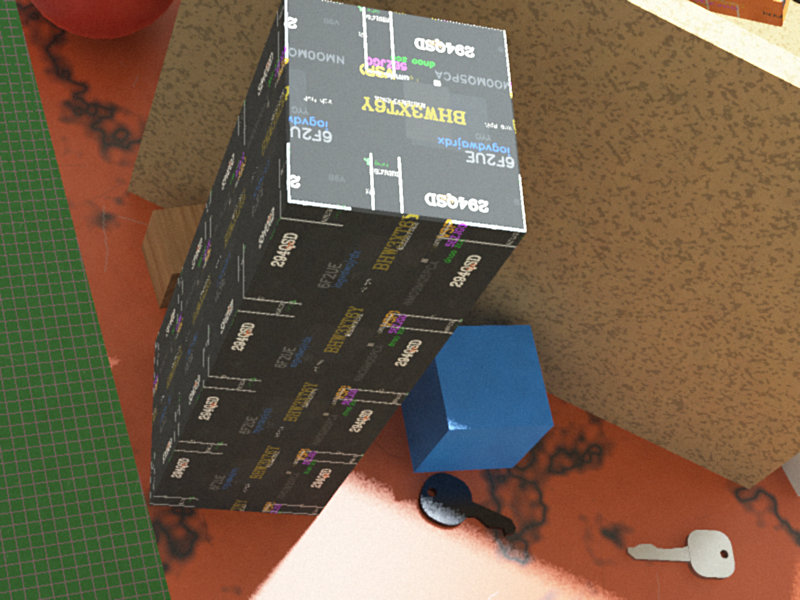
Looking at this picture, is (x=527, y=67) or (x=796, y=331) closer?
(x=527, y=67)

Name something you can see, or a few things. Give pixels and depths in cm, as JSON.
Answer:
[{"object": "key", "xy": [457, 505], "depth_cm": 60.4}, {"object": "box", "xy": [332, 253], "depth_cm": 40.8}]

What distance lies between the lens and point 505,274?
0.590 meters

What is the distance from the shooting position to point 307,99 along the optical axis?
15.82 inches

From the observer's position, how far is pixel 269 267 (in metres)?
0.413

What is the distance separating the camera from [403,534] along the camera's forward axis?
59.4cm

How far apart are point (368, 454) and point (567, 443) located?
90mm

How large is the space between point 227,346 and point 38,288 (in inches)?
39.33

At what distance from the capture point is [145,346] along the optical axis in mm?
599

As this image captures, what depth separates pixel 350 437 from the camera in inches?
20.45

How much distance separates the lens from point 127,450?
4.461 ft

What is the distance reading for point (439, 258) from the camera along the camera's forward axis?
414mm

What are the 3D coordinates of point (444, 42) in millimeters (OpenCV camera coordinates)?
(13, -74, 427)

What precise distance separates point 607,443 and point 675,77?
8.39 inches

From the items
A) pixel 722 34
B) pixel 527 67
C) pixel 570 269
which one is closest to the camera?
pixel 722 34

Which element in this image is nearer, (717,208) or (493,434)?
(717,208)

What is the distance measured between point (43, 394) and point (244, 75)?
0.874m

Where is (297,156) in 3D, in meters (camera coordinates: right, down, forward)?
(-0.027, -0.038, 0.392)
